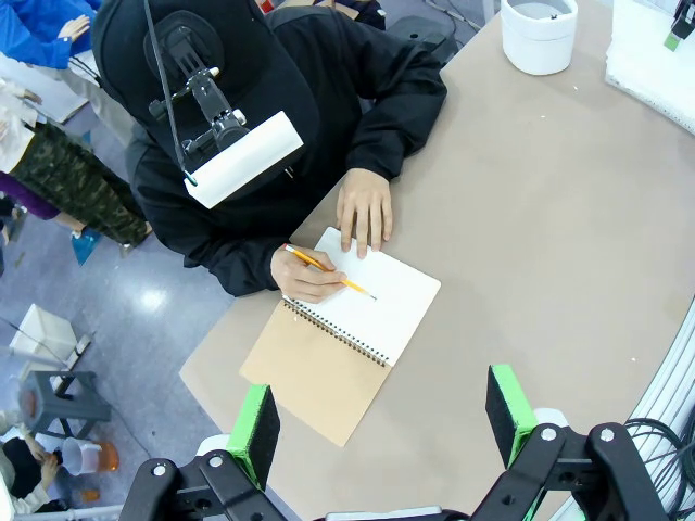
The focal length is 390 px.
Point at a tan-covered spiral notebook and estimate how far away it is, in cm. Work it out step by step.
Location: (348, 326)
Edge pixels: (289, 410), (385, 255)
Span in the image = sqrt((385 - 289)^2 + (410 - 255)^2) = 182 px
True span ≈ 28.0 cm
Distance = focal length * true span / span in the image = 390 * 28.0 / 182 = 60.0 cm
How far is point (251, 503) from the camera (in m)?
0.08
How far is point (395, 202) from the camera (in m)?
0.63
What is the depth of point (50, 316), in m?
1.77
